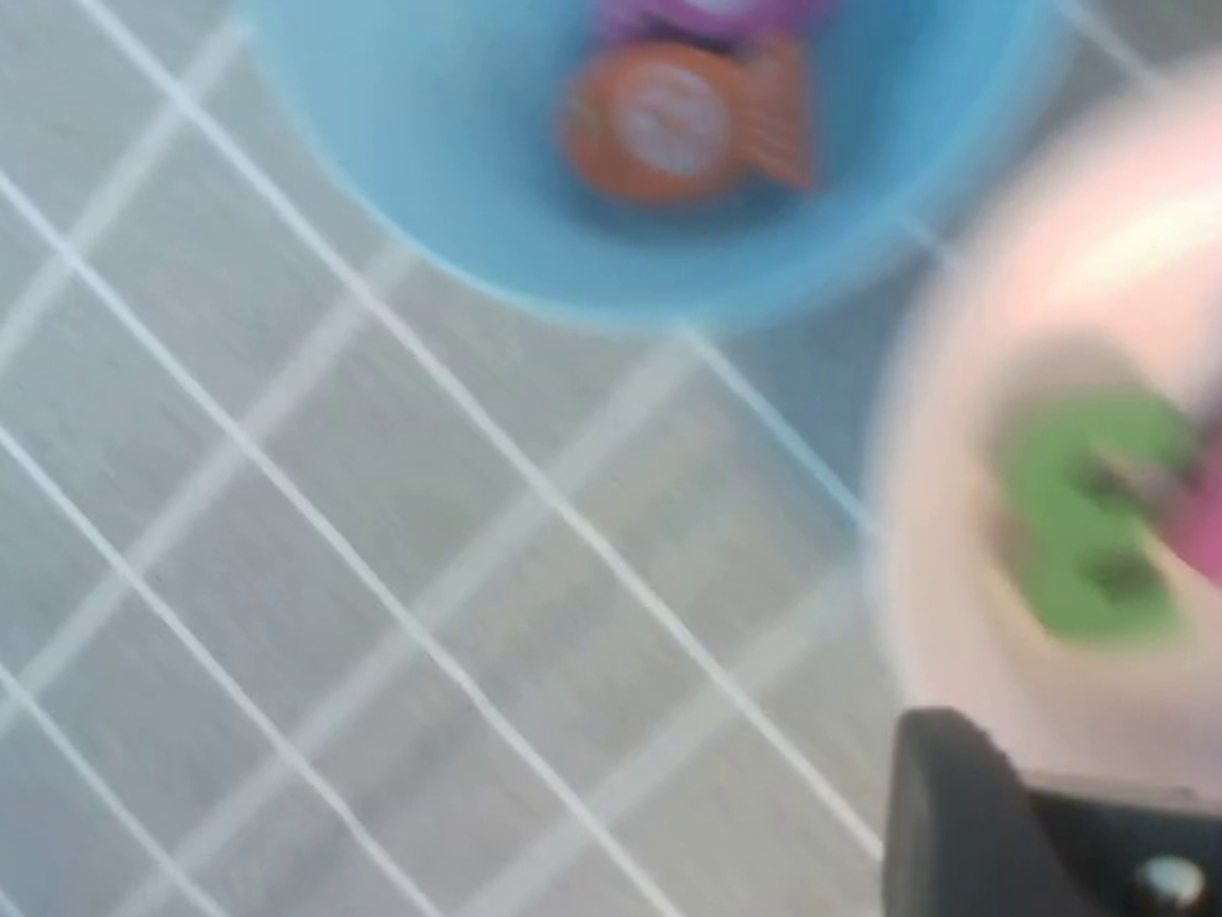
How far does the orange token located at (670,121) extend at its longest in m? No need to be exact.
~0.04 m.
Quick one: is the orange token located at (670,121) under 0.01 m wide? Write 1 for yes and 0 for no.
0
